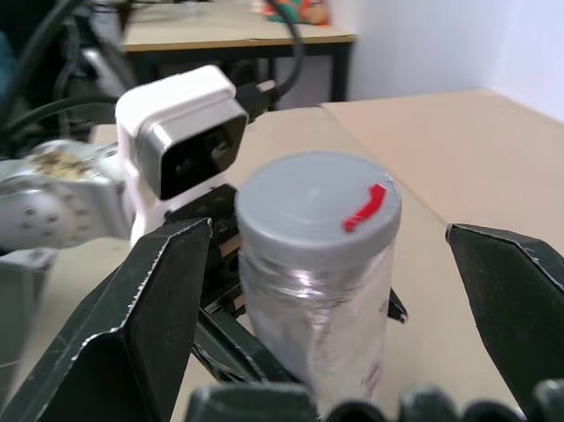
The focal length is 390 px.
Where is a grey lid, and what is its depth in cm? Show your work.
Position in the image: (295, 205)
Endpoints: (236, 211), (400, 211)
Span in pixels = 400 − 236 = 164 px
Physical span ≈ 4.7 cm
Depth = focal length × physical span / span in pixels = 390 × 4.7 / 164 = 11.2 cm
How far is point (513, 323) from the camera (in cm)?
7.6
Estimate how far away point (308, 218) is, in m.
0.104
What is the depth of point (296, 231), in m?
0.100
